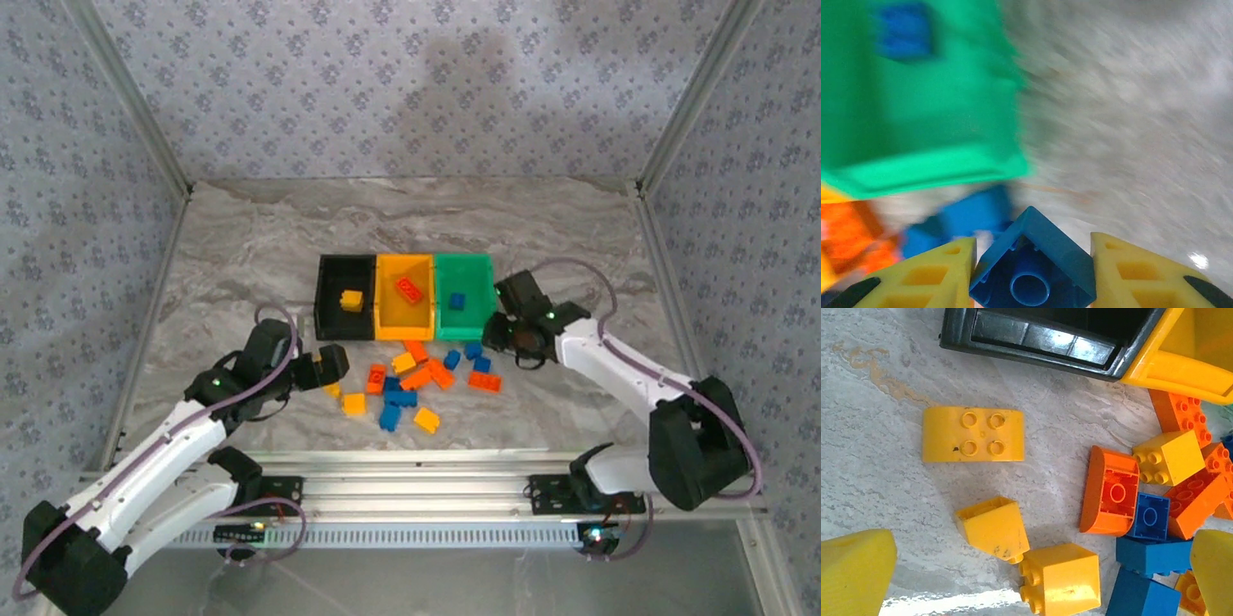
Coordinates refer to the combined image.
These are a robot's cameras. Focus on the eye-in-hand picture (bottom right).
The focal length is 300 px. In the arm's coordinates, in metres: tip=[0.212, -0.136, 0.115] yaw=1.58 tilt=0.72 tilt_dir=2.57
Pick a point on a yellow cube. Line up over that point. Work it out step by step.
Yellow cube: at (1062, 578)
Where the gripper would land: (984, 518)
Offset right in the picture ~ 0.047 m
Offset up in the picture ~ -0.037 m
Picture right, in the arm's axes = (cos(yaw), sin(yaw)) = (cos(1.58), sin(1.58)) = (-0.009, 1.000)
Picture up, in the arm's axes = (-sin(yaw), cos(yaw)) = (-1.000, -0.009)
Move = offset right * picture right + offset up * picture up = 0.047 * (-0.009, 1.000) + (-0.037) * (-1.000, -0.009) = (0.037, 0.047) m
Goal = tip + move = (0.212, -0.136) + (0.037, 0.047) = (0.249, -0.089) m
Distance to move = sqrt(0.037**2 + 0.047**2) = 0.060 m
Already lined up (within 0.02 m)? 0.060 >= 0.02, so no
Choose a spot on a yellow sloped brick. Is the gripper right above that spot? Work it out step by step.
Yellow sloped brick: at (993, 529)
Where the gripper would land: (984, 518)
Offset right in the picture ~ 0.005 m
Offset up in the picture ~ -0.006 m
Picture right, in the arm's axes = (cos(yaw), sin(yaw)) = (cos(1.58), sin(1.58)) = (-0.009, 1.000)
Picture up, in the arm's axes = (-sin(yaw), cos(yaw)) = (-1.000, -0.009)
Move = offset right * picture right + offset up * picture up = 0.005 * (-0.009, 1.000) + (-0.006) * (-1.000, -0.009) = (0.006, 0.005) m
Goal = tip + move = (0.212, -0.136) + (0.006, 0.005) = (0.218, -0.131) m
Distance to move = sqrt(0.006**2 + 0.005**2) = 0.008 m
Lined up (within 0.02 m)? 0.008 < 0.02, so yes
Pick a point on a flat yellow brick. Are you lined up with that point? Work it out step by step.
Flat yellow brick: at (972, 434)
Where the gripper would land: (984, 518)
Offset right in the picture ~ -0.006 m
Offset up in the picture ~ 0.046 m
Picture right, in the arm's axes = (cos(yaw), sin(yaw)) = (cos(1.58), sin(1.58)) = (-0.009, 1.000)
Picture up, in the arm's axes = (-sin(yaw), cos(yaw)) = (-1.000, -0.009)
Move = offset right * picture right + offset up * picture up = -0.006 * (-0.009, 1.000) + 0.046 * (-1.000, -0.009) = (-0.046, -0.006) m
Goal = tip + move = (0.212, -0.136) + (-0.046, -0.006) = (0.166, -0.142) m
Distance to move = sqrt((-0.046)**2 + (-0.006)**2) = 0.046 m
Lined up (within 0.02 m)? 0.046 >= 0.02, so no
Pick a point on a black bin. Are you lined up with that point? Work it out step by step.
Black bin: at (1043, 332)
Where the gripper would land: (984, 518)
Offset right in the picture ~ 0.029 m
Offset up in the picture ~ 0.104 m
Picture right, in the arm's axes = (cos(yaw), sin(yaw)) = (cos(1.58), sin(1.58)) = (-0.009, 1.000)
Picture up, in the arm's axes = (-sin(yaw), cos(yaw)) = (-1.000, -0.009)
Move = offset right * picture right + offset up * picture up = 0.029 * (-0.009, 1.000) + 0.104 * (-1.000, -0.009) = (-0.104, 0.028) m
Goal = tip + move = (0.212, -0.136) + (-0.104, 0.028) = (0.108, -0.108) m
Distance to move = sqrt((-0.104)**2 + 0.028**2) = 0.108 m
Lined up (within 0.02 m)? 0.108 >= 0.02, so no
